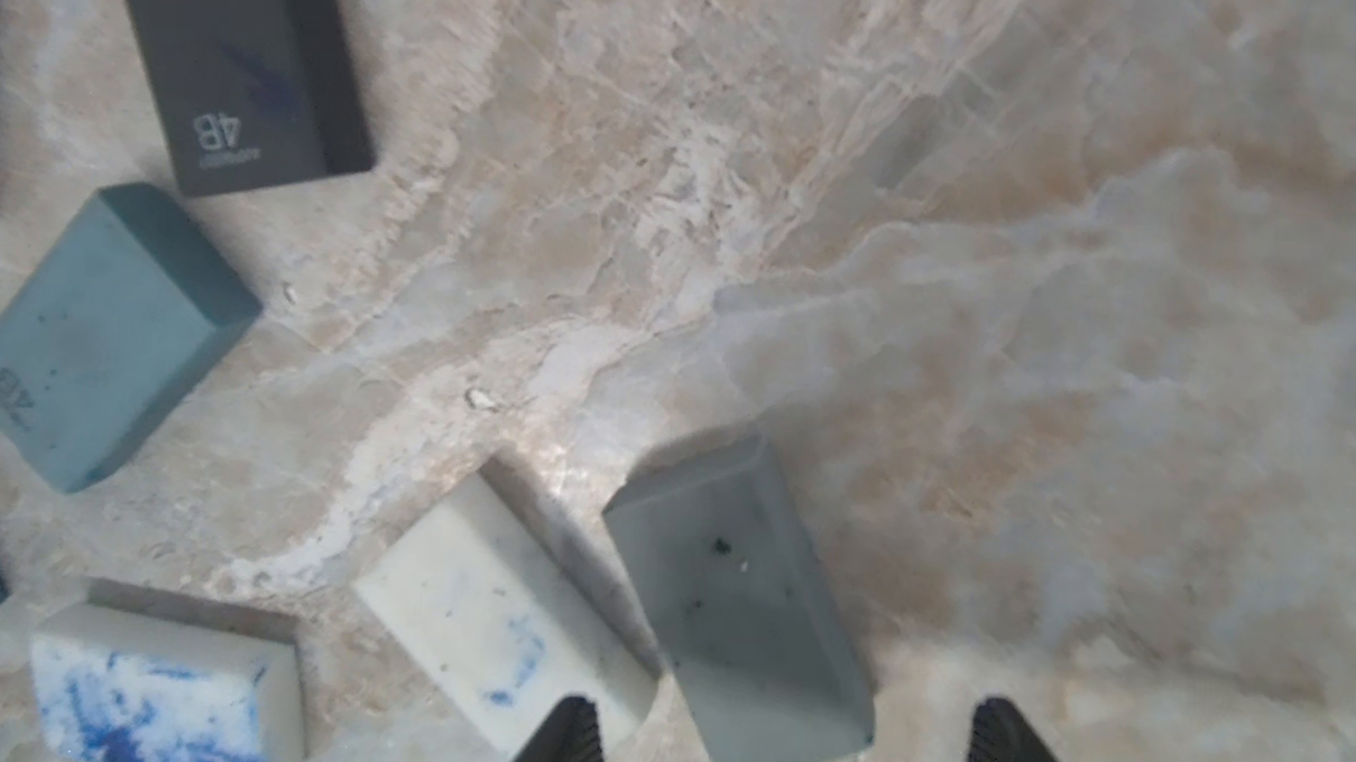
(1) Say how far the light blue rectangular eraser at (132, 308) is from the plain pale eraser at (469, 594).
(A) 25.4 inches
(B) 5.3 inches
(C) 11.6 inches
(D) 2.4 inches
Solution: (D) 2.4 inches
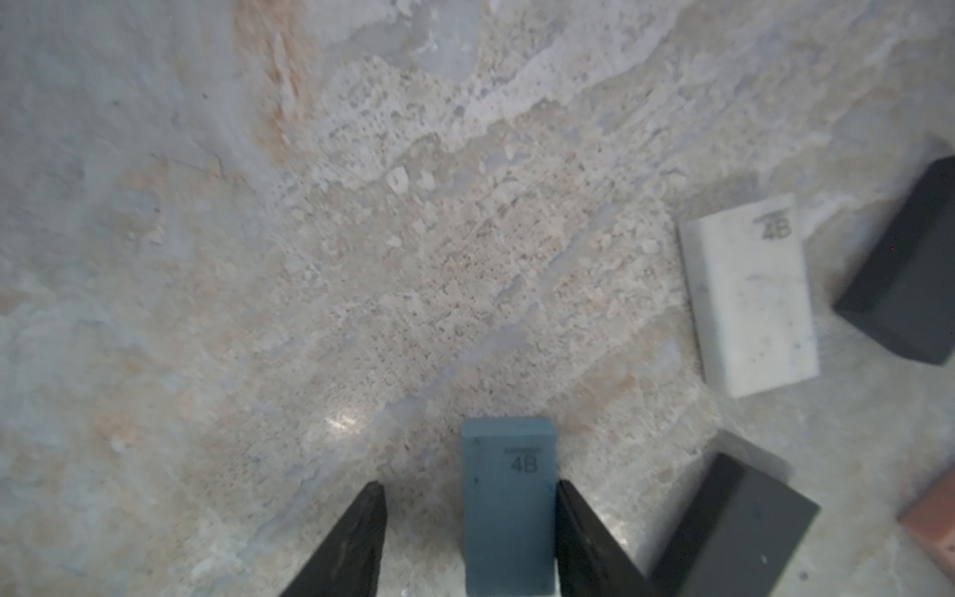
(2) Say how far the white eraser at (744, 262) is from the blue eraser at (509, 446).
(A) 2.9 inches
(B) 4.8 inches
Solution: (A) 2.9 inches
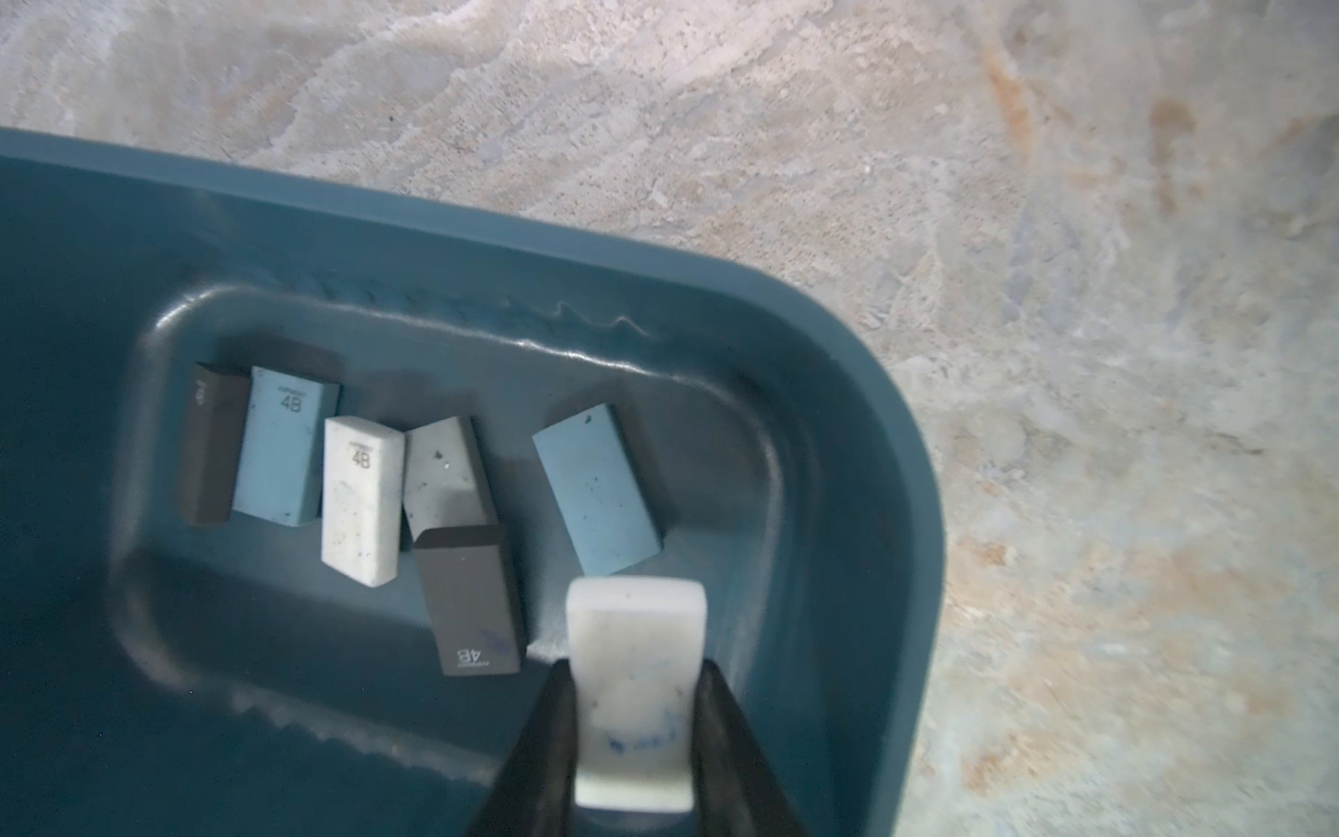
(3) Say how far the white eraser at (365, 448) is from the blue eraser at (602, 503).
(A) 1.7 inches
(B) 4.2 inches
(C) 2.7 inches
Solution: (C) 2.7 inches
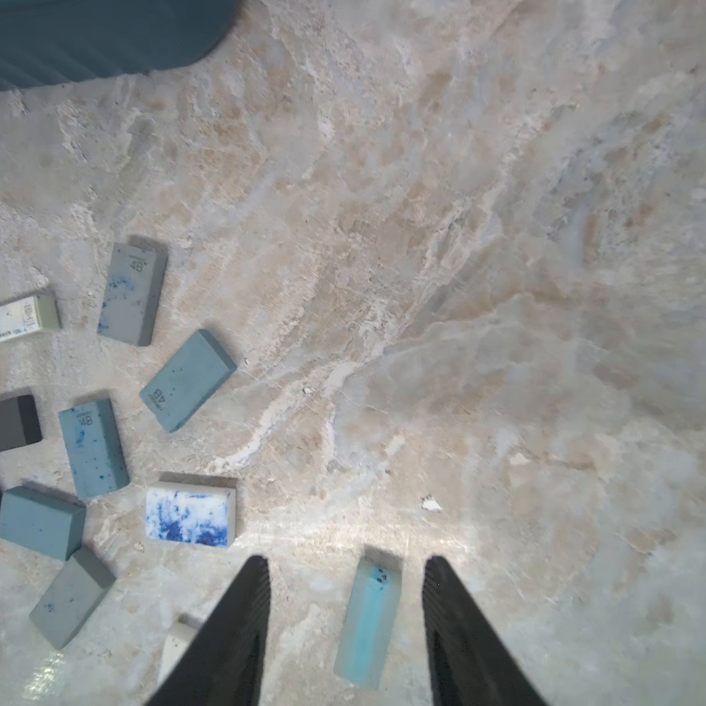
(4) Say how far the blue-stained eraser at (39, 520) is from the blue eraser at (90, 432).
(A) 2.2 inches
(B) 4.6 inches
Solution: (A) 2.2 inches
